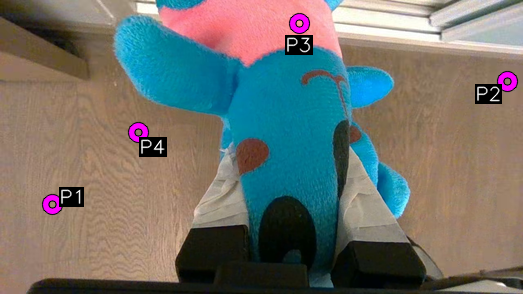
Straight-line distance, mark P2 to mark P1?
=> 137.6 cm
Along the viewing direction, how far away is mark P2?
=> 85.3 cm
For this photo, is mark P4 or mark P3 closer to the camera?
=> Mark P3
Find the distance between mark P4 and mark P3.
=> 64.1 cm
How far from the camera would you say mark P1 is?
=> 63.3 cm
